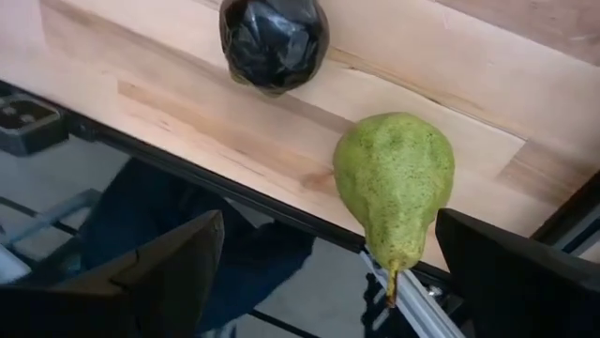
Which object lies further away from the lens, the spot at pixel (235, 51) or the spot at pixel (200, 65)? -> the spot at pixel (200, 65)
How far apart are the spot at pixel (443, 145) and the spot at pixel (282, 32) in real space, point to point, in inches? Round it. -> roughly 4 inches
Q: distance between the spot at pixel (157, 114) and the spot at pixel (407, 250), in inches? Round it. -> roughly 9 inches
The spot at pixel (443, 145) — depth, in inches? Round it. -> roughly 7 inches
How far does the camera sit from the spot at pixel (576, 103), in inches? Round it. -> roughly 8 inches
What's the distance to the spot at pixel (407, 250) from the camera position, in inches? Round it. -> roughly 6 inches
